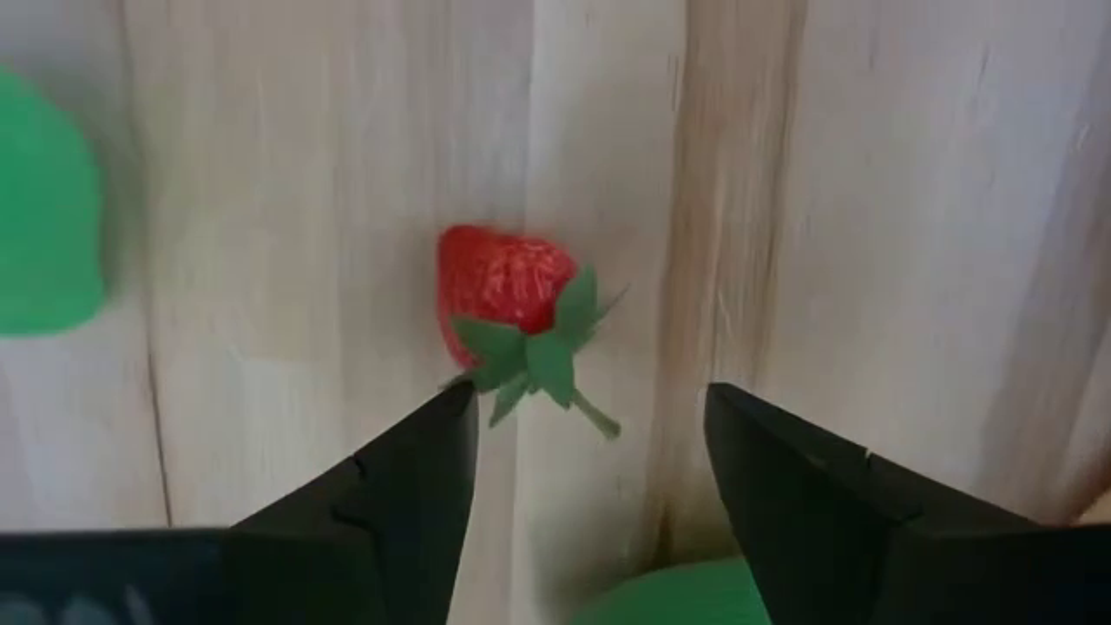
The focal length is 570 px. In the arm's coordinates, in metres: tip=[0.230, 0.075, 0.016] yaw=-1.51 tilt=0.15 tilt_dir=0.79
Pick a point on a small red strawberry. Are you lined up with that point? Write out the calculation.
Small red strawberry: at (509, 297)
Where the gripper would land: (609, 359)
Offset right in the image: about -0.020 m
Offset up in the image: about 0.018 m
Image right, in the arm's axes = (cos(yaw), sin(yaw)) = (cos(-1.51), sin(-1.51)) = (0.061, -0.998)
Image up, in the arm's axes = (-sin(yaw), cos(yaw)) = (0.998, 0.061)
Move = offset right * image right + offset up * image up = -0.020 * (0.061, -0.998) + 0.018 * (0.998, 0.061) = (0.017, 0.021) m
Target = tip + move = (0.230, 0.075) + (0.017, 0.021) = (0.247, 0.096) m
Distance to move = sqrt(0.017^2 + 0.021^2) = 0.027 m
Lined up (within 0.02 m)? 0.027 >= 0.02, so no
